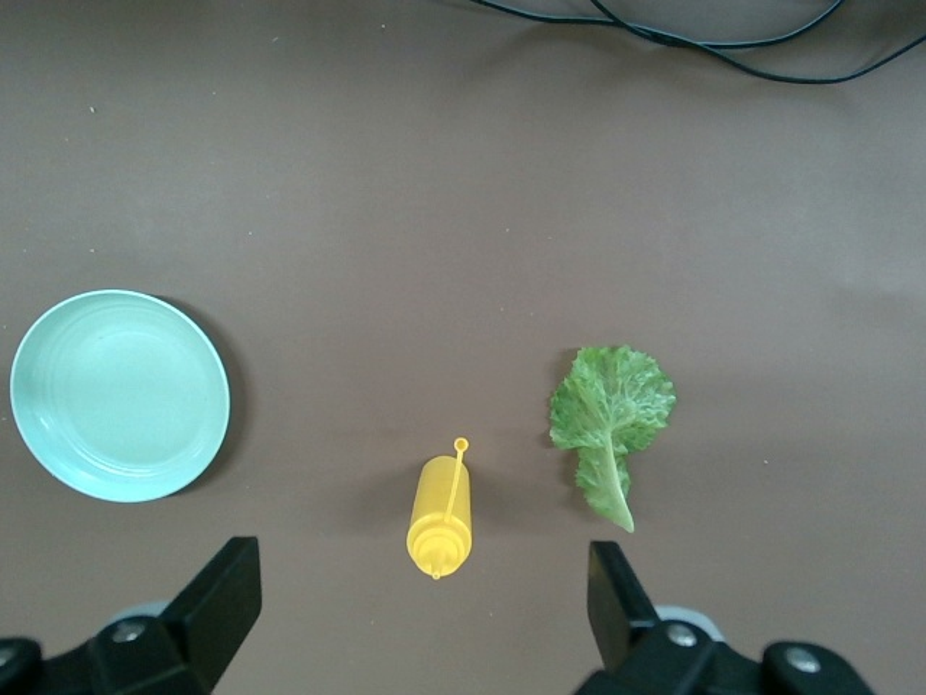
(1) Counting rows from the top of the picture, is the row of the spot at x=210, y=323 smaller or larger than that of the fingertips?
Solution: smaller
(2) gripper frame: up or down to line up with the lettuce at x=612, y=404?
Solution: down
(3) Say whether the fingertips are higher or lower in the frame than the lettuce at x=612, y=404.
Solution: lower
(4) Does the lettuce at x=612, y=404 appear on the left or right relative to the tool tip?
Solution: right
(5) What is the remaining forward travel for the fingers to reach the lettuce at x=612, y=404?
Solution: 35.9 centimeters
